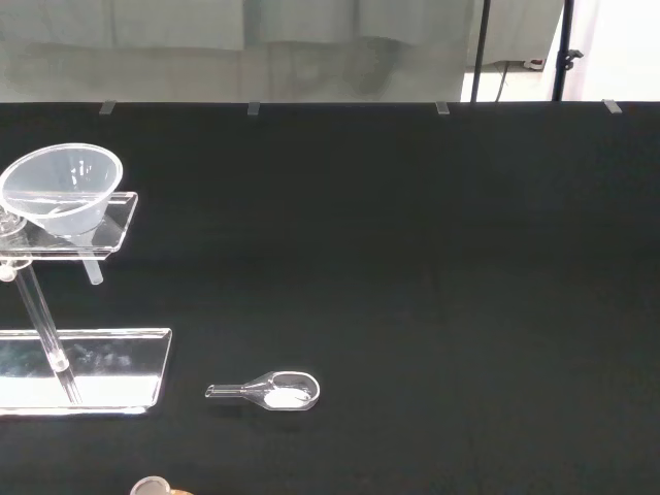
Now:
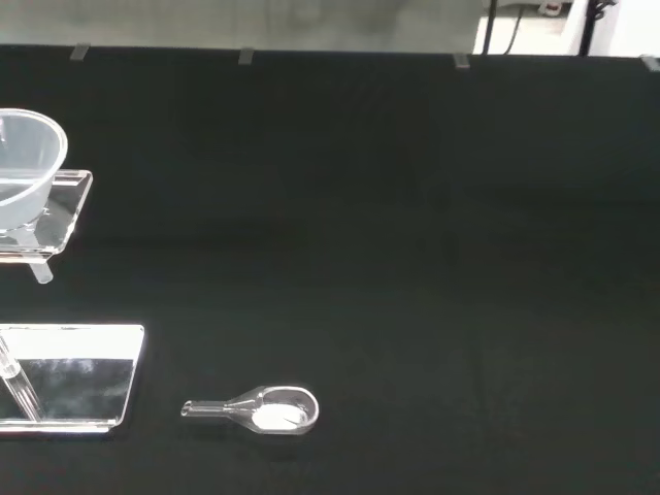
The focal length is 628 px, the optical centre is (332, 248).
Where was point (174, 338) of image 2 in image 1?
[197, 338]
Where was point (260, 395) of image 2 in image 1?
[270, 380]
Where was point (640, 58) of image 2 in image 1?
[603, 102]
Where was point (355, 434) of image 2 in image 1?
[350, 410]
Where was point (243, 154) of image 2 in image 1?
[252, 189]
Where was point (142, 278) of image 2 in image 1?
[169, 291]
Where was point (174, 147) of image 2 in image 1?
[193, 185]
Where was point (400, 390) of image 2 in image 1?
[388, 376]
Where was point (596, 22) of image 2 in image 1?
[566, 72]
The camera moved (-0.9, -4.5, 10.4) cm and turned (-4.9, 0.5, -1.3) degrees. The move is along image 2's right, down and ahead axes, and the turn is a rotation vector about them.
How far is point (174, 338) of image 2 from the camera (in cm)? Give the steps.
Same point in image 1: (197, 338)
Lens distortion: small
With the camera's turn undone = (197, 338) rotated by (4.9, -0.5, 1.3) degrees = (191, 281)
Disparity in y = 281 - 338 = -57 px
Pixels from centre = 281 - 248 = 33 px
Depth = (focal length · move down - pixels from centre · move ahead) / disparity = (628 · (-4.5) - 33 · 10.4) / (-57) = (-2826 - 343.2) / (-57) = -3169.2 / (-57) = 55.6 cm
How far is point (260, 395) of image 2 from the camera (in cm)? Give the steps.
Same point in image 1: (270, 380)
Lens distortion: small
With the camera's turn undone = (270, 380) rotated by (4.9, -0.5, 1.3) degrees = (263, 323)
Disparity in y = 323 - 395 = -72 px
Pixels from centre = 323 - 248 = 75 px
Depth = (focal length · move down - pixels from centre · move ahead) / disparity = (628 · (-4.5) - 75 · 10.4) / (-72) = (-2826 - 780) / (-72) = -3606 / (-72) = 50.1 cm
